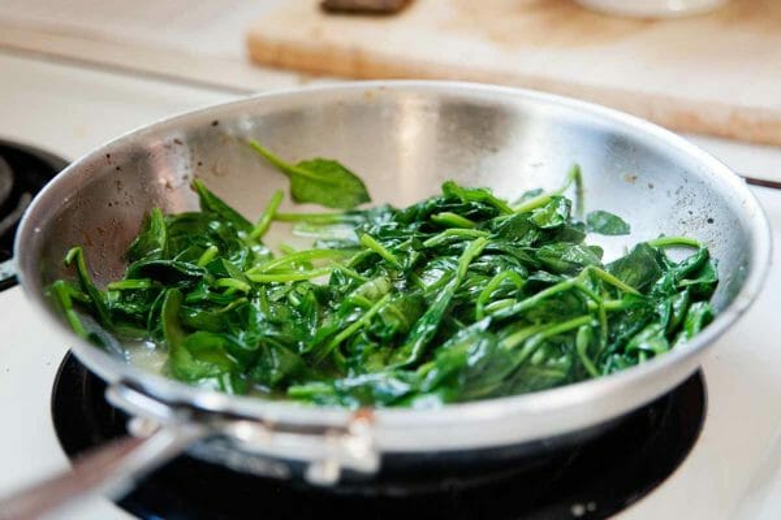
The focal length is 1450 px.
At what distance from the camera does the spinach stem at x=297, y=259 appear? Measure in centimeters. Tell me briefly.
Somewhere near 53.8 centimetres.
At what distance from the camera does the sauteed greens at x=395, y=294 appear? Measure in centimeters. Tell me briefly.
Somewhere near 50.2 centimetres.
At what distance from the camera does the green leaf at x=319, y=181 appear? Measure in centimeters. Tell me briefly.
Somewhere near 57.5 centimetres.
Looking at the picture, what's the actual width of the spinach stem at x=297, y=259? Measure in centimeters. Tell me briefly.
The spinach stem at x=297, y=259: about 0.4 centimetres.
